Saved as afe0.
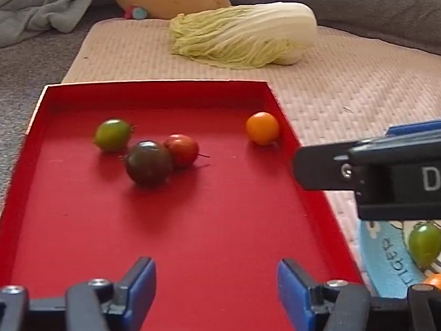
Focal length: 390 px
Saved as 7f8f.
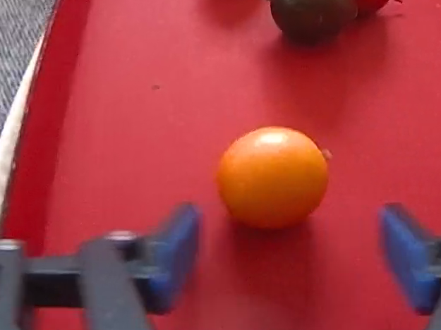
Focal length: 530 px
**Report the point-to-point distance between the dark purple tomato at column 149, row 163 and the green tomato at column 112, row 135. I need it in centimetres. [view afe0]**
I get 5.7 centimetres.

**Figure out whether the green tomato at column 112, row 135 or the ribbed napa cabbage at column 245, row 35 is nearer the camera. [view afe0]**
The green tomato is nearer the lens.

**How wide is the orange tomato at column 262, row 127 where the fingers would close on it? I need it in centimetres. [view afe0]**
Maybe 3.3 centimetres.

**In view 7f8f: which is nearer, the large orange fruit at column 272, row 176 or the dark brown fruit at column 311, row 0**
The large orange fruit, by the look of it.

